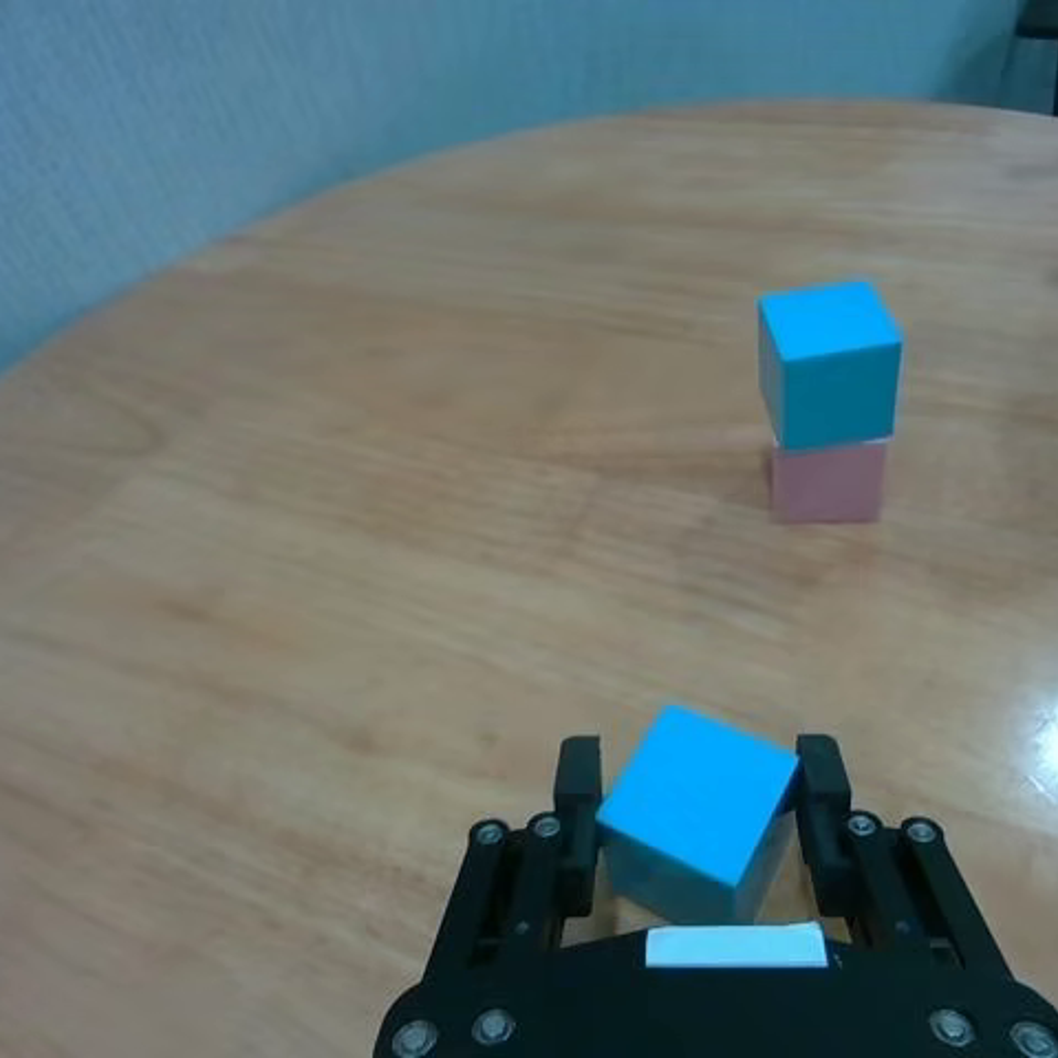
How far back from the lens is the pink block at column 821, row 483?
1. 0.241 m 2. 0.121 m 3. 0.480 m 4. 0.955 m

1

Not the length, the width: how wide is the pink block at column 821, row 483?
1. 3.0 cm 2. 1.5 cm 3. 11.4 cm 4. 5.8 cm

1

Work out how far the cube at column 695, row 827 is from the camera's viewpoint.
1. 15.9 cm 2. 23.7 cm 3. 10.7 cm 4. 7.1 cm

1

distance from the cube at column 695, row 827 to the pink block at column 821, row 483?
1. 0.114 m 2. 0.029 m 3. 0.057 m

1

